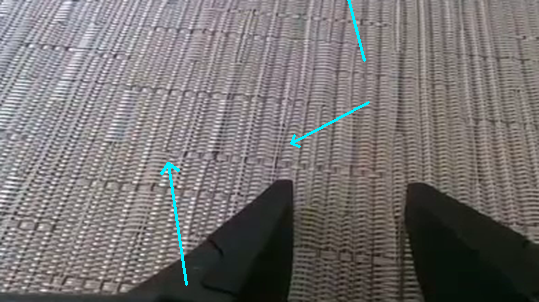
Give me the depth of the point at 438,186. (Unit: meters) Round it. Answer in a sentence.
In camera coordinates, the point at 438,186 has a depth of 0.13 m.

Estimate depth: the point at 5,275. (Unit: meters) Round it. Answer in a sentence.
By my estimate, the point at 5,275 is 0.12 m from the camera.

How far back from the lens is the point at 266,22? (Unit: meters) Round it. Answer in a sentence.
The estimated depth of the point at 266,22 from the camera is 0.16 m.

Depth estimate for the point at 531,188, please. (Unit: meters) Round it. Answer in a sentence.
The range from the camera to the point at 531,188 is 0.12 m.

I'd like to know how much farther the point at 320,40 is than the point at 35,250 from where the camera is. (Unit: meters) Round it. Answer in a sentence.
How much farther the point at 320,40 is than the point at 35,250 from the camera: 0.03 m.

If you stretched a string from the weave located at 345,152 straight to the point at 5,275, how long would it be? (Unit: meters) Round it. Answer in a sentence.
The straight-line distance between the weave located at 345,152 and the point at 5,275 is 0.09 m.

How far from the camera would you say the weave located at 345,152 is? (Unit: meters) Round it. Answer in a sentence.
The weave located at 345,152 is at a depth of 0.13 m.

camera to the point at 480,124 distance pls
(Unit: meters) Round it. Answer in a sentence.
The distance from the camera to the point at 480,124 is 0.14 m.

